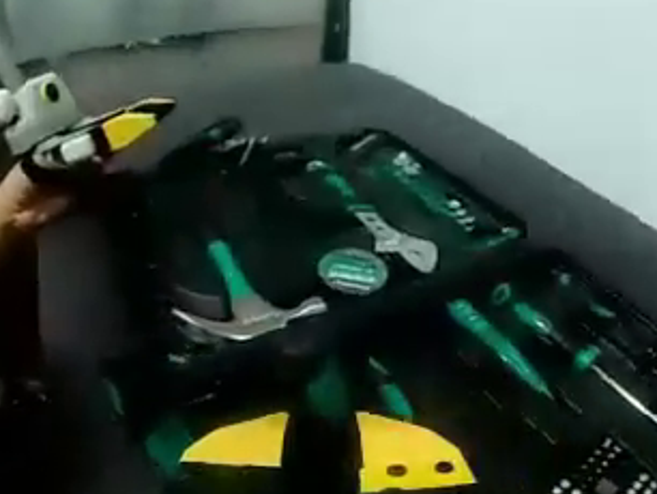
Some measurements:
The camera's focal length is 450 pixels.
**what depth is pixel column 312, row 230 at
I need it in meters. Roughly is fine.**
About 0.40 m.

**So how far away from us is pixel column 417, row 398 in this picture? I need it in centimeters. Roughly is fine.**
It's roughly 27 cm from the lens.

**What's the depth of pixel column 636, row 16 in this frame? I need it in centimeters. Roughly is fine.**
42 cm or so.

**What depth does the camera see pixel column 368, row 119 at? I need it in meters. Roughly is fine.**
0.68 m.

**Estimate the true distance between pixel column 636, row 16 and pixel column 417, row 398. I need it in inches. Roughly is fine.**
Estimated: 21 in.

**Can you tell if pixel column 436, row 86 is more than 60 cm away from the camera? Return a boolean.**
True

